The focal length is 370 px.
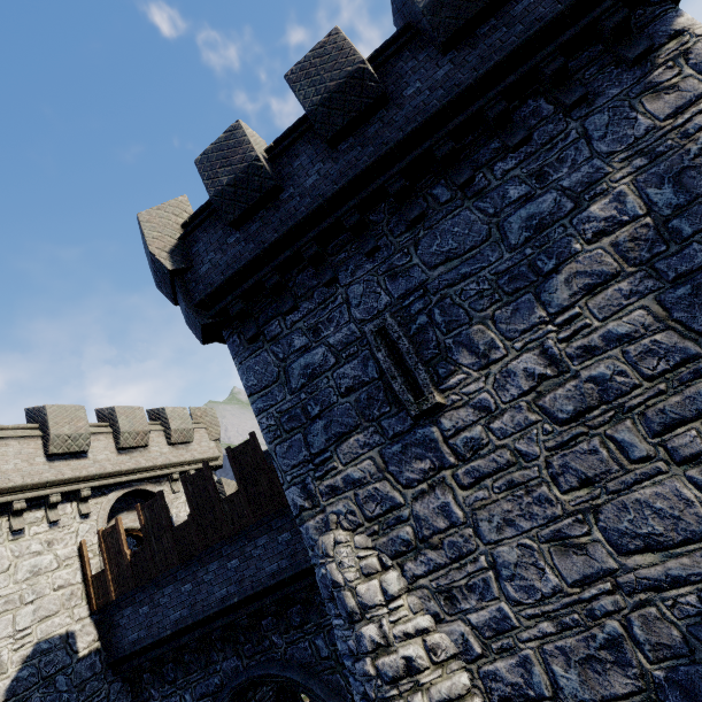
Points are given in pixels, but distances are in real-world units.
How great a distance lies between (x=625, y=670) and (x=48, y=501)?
15637mm

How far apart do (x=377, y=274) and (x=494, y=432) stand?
3426 mm

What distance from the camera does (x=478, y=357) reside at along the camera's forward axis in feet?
19.6

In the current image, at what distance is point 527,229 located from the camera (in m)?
5.97

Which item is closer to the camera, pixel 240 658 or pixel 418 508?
pixel 418 508

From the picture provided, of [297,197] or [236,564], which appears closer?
[297,197]

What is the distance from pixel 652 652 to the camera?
463cm

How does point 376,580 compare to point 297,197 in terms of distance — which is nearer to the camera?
point 376,580

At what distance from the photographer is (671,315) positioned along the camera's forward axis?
507 cm

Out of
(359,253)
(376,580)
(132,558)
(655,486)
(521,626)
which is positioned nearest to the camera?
(655,486)

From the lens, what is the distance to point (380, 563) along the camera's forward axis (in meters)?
6.05

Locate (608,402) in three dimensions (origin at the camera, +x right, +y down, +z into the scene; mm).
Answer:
(3618, 727, 5196)

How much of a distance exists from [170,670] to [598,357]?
47.3ft

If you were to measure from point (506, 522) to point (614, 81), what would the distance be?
7.06m

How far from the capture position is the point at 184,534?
10870 mm

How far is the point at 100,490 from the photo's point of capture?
1419 centimetres

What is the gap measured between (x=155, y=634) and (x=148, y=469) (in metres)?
6.59

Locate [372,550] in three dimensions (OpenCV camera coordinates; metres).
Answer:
(0.36, 3.32, 6.14)

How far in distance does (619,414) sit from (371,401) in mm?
3654

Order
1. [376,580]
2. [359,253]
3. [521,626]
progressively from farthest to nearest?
1. [359,253]
2. [376,580]
3. [521,626]

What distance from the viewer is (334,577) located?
240 inches

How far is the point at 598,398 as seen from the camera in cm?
525

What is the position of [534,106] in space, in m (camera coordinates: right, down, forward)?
(3.12, -4.16, 6.23)
